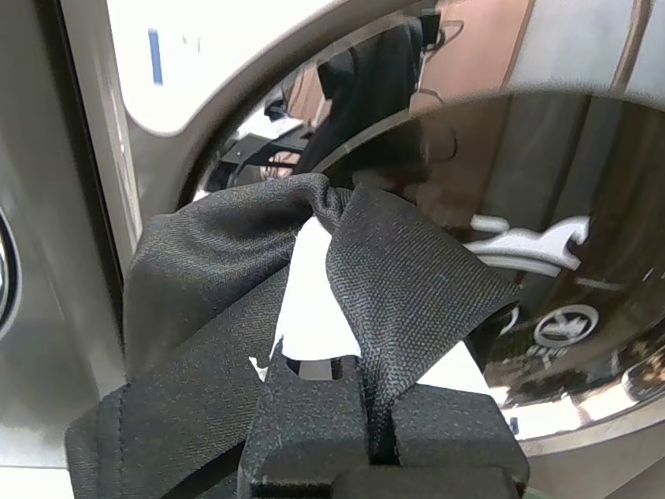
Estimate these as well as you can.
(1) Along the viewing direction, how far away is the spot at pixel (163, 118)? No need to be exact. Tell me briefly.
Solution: The distance from the camera to the spot at pixel (163, 118) is 33 centimeters.
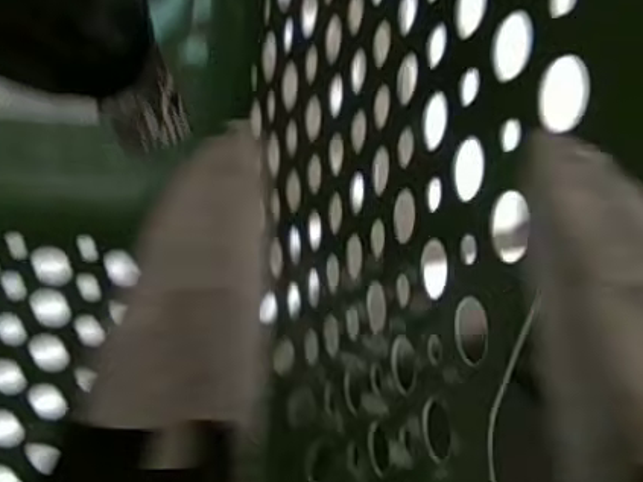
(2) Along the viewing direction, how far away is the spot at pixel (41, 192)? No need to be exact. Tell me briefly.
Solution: The distance from the camera to the spot at pixel (41, 192) is 51 centimeters.
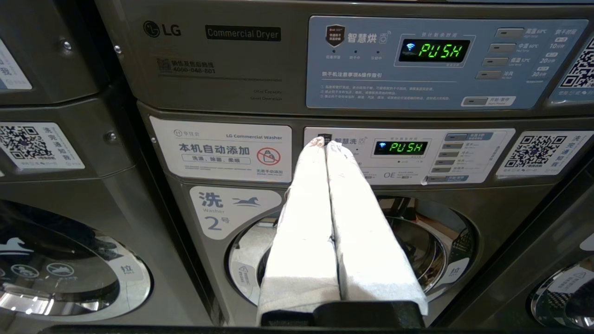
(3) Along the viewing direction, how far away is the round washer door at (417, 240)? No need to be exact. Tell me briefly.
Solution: The distance from the camera to the round washer door at (417, 240) is 61 centimeters.
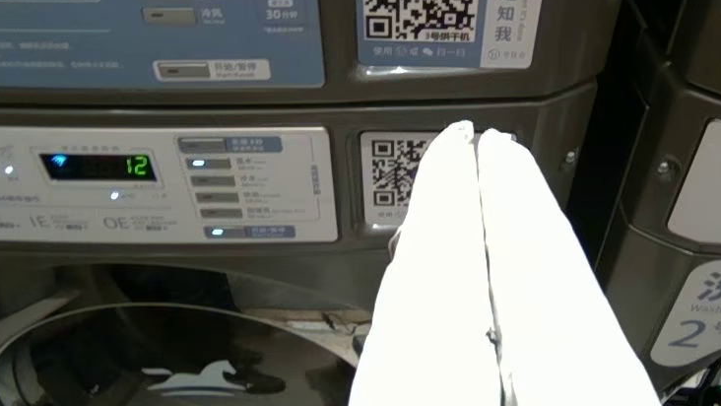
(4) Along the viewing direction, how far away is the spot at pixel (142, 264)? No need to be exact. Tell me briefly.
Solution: The distance from the camera to the spot at pixel (142, 264) is 54 centimeters.
